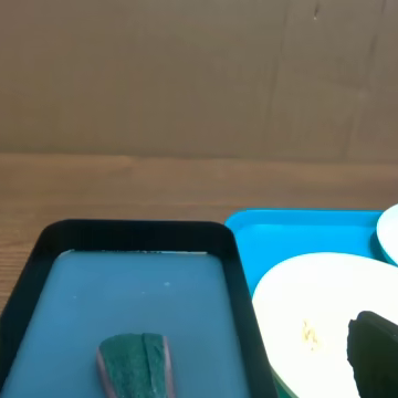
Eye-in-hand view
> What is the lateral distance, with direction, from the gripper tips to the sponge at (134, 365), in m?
Something like 0.028 m left.
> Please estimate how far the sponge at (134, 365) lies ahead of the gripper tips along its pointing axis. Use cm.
9.5 cm along the approach axis.
